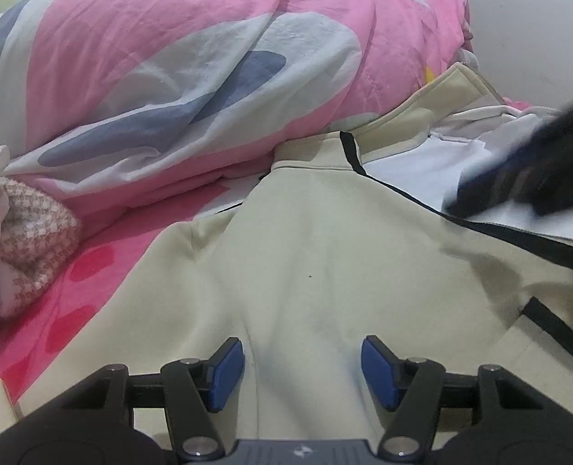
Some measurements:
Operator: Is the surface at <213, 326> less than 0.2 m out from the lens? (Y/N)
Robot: Y
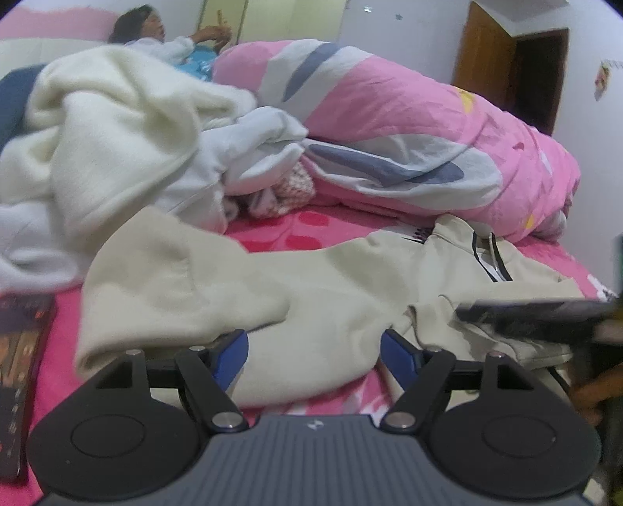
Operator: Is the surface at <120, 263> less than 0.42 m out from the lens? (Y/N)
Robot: Y
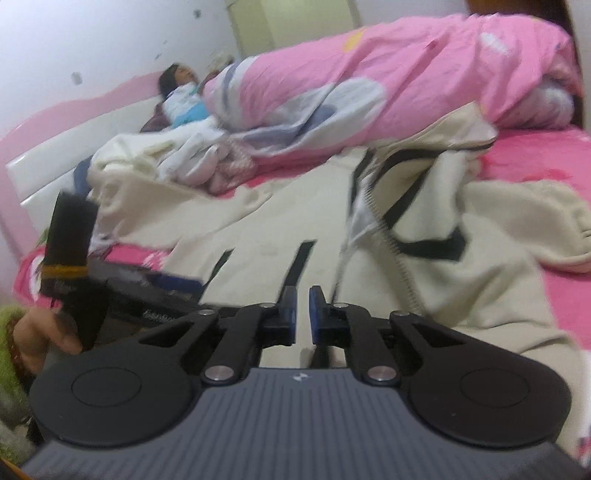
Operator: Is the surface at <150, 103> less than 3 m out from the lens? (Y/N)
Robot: Y
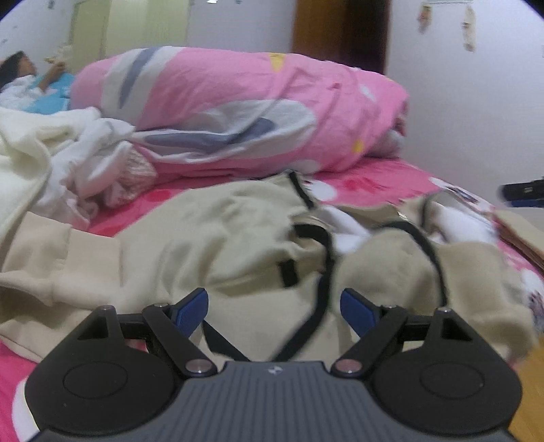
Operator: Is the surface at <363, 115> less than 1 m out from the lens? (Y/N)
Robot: Y
